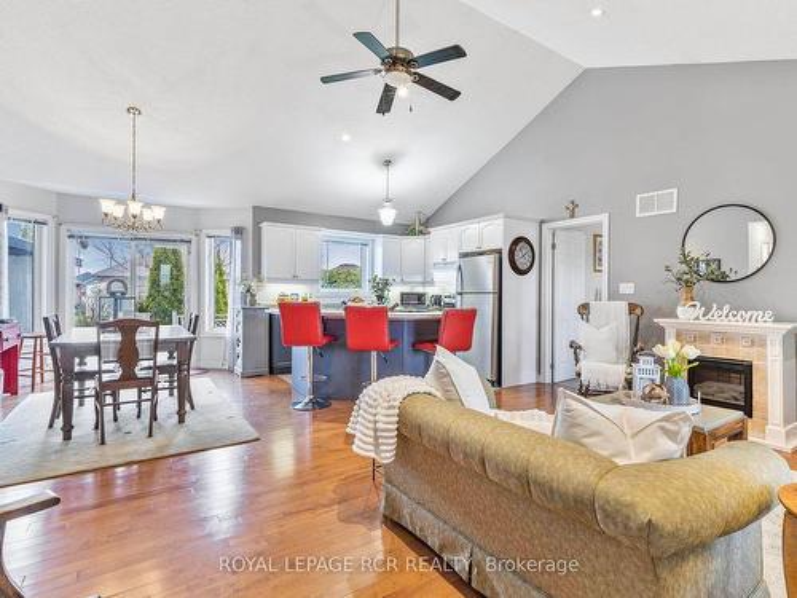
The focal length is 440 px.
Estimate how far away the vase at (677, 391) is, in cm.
277.1
